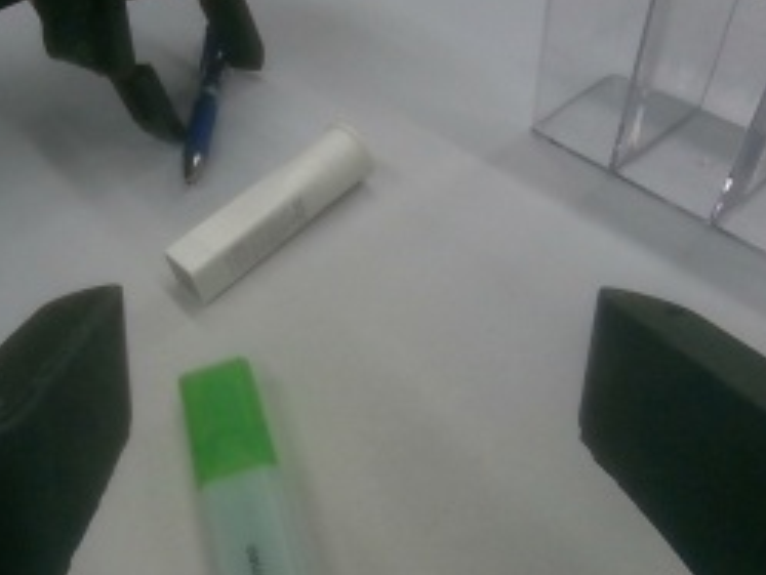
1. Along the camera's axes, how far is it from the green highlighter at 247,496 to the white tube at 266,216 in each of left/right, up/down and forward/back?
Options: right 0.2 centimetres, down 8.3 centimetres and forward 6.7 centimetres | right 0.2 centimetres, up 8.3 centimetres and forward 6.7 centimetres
right 0.2 centimetres, up 8.3 centimetres and forward 6.7 centimetres
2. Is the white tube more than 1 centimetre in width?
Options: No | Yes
Yes
